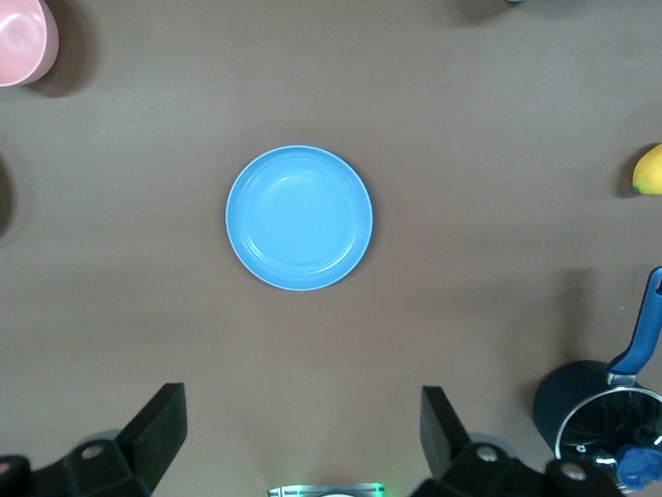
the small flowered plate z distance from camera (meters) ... not in this picture
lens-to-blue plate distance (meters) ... 0.554
